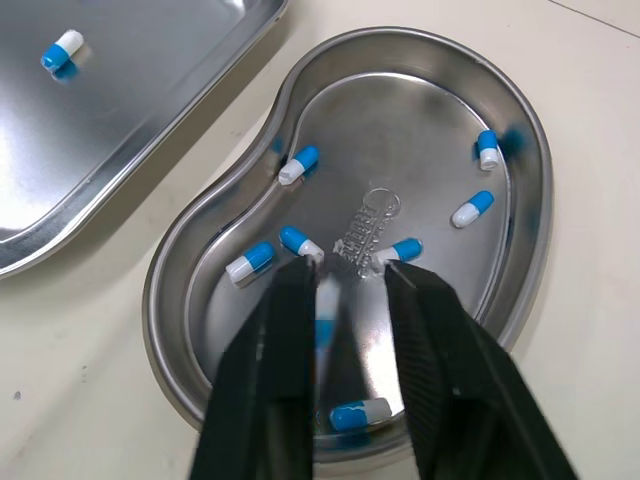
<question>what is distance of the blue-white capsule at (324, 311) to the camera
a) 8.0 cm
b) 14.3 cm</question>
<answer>b</answer>
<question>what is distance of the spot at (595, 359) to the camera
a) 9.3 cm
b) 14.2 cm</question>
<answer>b</answer>
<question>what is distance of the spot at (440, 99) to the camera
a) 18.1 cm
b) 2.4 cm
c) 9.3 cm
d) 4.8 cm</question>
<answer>a</answer>
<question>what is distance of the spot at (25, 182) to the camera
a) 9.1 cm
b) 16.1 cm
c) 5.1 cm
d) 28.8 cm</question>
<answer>b</answer>
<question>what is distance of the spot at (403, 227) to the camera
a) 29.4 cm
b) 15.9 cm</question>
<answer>b</answer>
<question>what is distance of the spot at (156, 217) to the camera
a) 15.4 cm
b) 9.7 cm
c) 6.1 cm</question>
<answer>a</answer>
